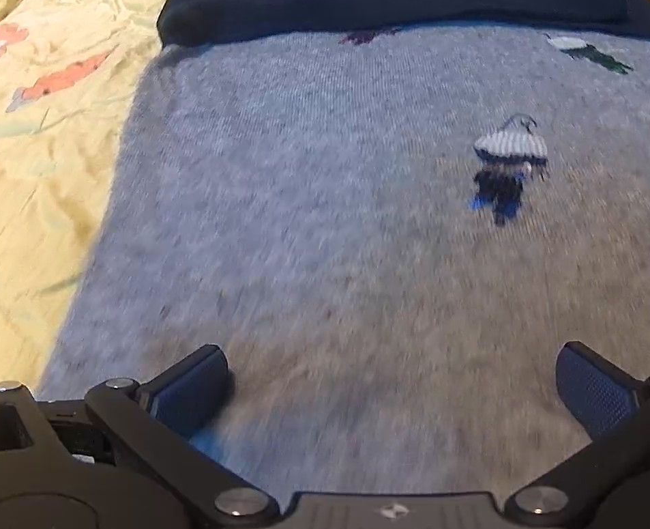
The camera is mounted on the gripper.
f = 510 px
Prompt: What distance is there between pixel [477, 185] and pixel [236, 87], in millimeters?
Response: 152 mm

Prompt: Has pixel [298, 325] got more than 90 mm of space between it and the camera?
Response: Yep

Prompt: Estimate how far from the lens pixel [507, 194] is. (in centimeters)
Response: 19.4 cm

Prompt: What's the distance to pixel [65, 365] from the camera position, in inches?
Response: 6.0 in

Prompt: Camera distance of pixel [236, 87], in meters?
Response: 0.275 m

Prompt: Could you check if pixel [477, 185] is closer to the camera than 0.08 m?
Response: Nope

